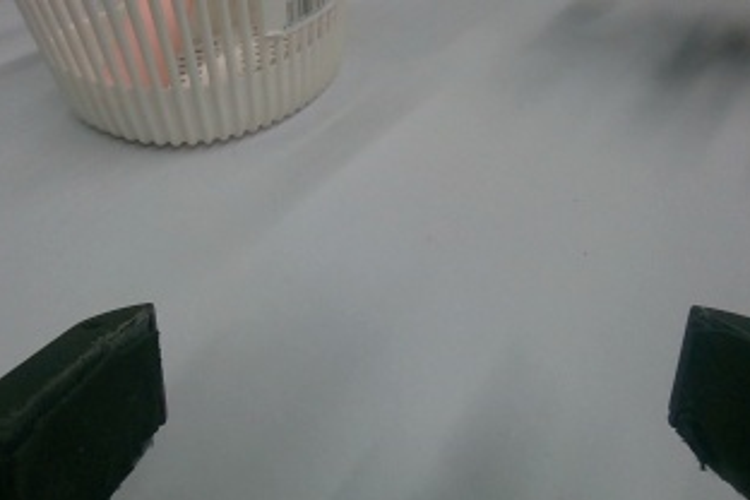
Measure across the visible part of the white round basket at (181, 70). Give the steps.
Physical span ≈ 12.9 cm
Edges: (54, 72), (335, 72)
Span in pixels = 335 − 54 = 281 px
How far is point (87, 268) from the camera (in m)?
0.198
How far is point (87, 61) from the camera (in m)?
0.209
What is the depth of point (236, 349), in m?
0.178
